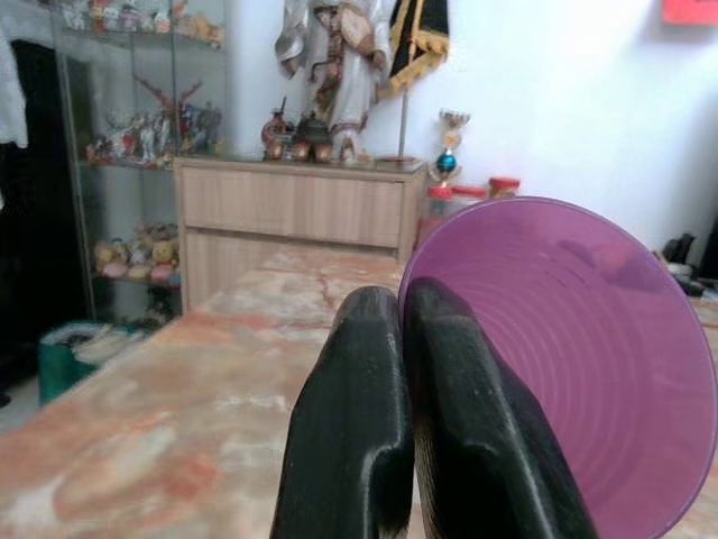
[request] How far is it from the spot at pixel (388, 204) over to the spot at pixel (205, 276), in centimetres? Return JSON.
[reply] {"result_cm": 48.2}
[request] Report the depth value at the spot at pixel (388, 204). [centimetres] Return JSON.
[reply] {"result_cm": 94.6}
[request] Looking at this photo, what's the depth of the spot at pixel (331, 104), in centimetres? Return JSON.
[reply] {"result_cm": 120.8}
[request] What's the camera's distance to the spot at pixel (454, 361), in centimetres? Return JSON.
[reply] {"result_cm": 6.6}
[request] i need the depth for the spot at pixel (205, 276)
[centimetres] Return JSON.
[reply] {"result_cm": 109.5}
[request] Figure out the depth difference between the spot at pixel (379, 275) and the closer spot at pixel (585, 331)
[centimetres] Return JSON.
[reply] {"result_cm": 66.6}
[request] Could you estimate how far the spot at pixel (652, 382) is from the camera, in centimetres? Return JSON.
[reply] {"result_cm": 10.5}
